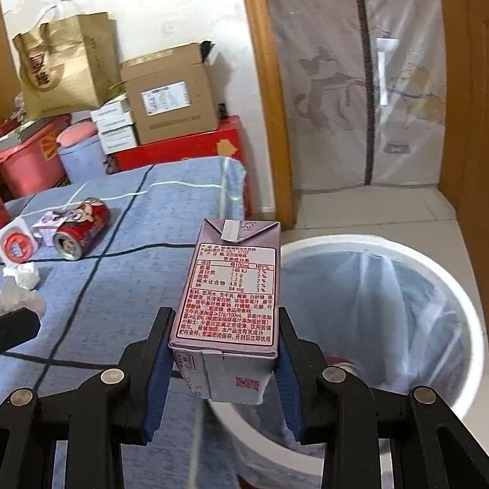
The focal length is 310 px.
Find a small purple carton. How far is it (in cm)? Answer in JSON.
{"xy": [222, 343], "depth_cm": 9.6}
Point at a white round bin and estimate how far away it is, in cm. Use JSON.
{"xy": [371, 300], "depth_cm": 31.2}
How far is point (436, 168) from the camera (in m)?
1.21
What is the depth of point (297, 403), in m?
0.07
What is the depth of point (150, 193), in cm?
47.8
